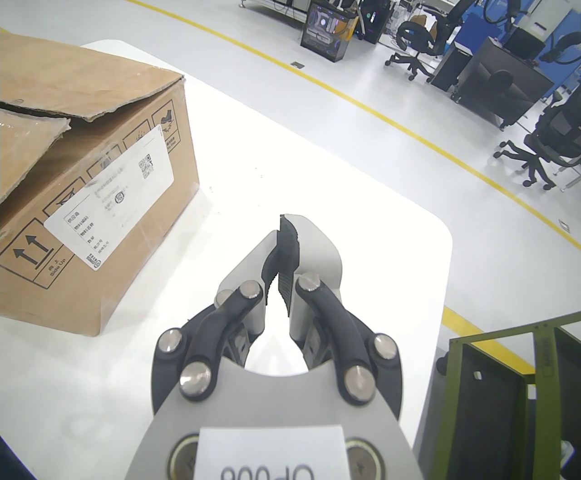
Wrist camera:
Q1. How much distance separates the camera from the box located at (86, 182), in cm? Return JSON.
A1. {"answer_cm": 15.4}

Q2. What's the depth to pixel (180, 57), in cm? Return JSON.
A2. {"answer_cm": 171.3}

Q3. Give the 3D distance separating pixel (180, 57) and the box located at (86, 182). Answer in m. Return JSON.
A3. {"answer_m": 2.213}

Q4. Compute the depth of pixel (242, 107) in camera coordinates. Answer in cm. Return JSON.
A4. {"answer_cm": 48.0}

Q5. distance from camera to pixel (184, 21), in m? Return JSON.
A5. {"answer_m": 2.121}

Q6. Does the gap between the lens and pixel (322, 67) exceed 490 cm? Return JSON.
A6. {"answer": false}

